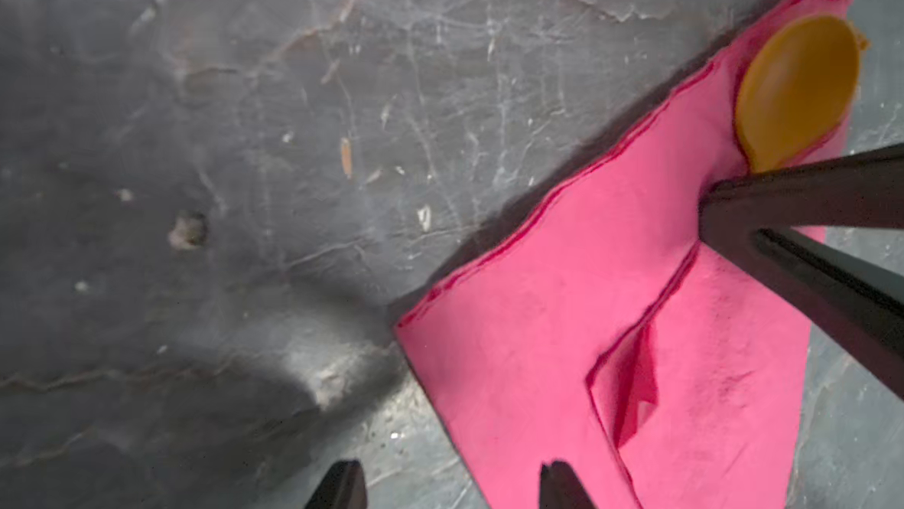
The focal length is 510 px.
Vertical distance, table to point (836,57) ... 0.02 meters.
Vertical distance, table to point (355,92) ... 0.00 meters.
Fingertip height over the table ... 0.02 meters.
